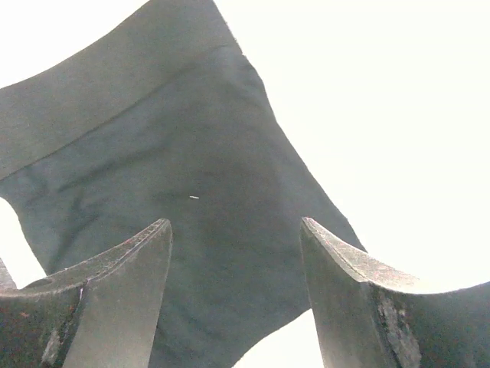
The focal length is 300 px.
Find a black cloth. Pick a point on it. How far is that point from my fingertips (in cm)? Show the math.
Where the fingertips would meet: at (234, 225), depth: about 14.9 cm
Black cloth: at (201, 137), depth: about 18.6 cm
Ahead = object depth - fingertip depth = 18.6 - 14.9 = 3.7 cm
Right of the fingertips: about -2.2 cm
Down from the fingertips: about -4.9 cm
Distance = sqrt(ahead^2 + right^2 + down^2) = sqrt(3.7^2 + (-2.2)^2 + (-4.9)^2) = 6.5 cm
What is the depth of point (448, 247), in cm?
21.5
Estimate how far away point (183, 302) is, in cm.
20.6
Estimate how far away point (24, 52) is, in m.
0.17
